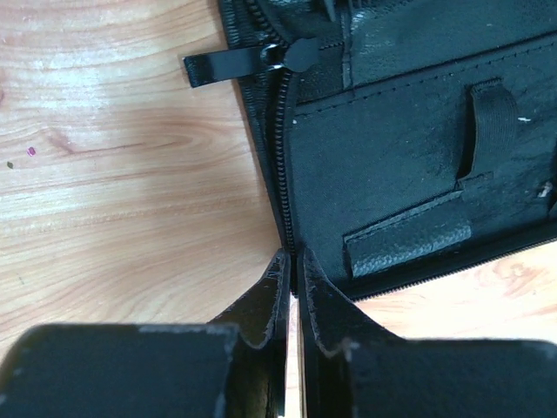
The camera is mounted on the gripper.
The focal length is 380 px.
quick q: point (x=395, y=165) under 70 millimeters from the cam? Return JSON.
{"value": false}

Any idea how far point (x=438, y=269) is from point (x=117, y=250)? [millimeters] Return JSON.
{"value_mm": 133}

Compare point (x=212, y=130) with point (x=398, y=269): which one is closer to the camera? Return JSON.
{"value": "point (x=212, y=130)"}

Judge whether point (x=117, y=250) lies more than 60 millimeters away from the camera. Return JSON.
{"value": true}

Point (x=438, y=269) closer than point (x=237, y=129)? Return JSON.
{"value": false}

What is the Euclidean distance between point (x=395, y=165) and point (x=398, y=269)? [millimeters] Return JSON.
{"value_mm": 49}

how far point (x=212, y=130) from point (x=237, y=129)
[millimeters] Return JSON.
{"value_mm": 8}

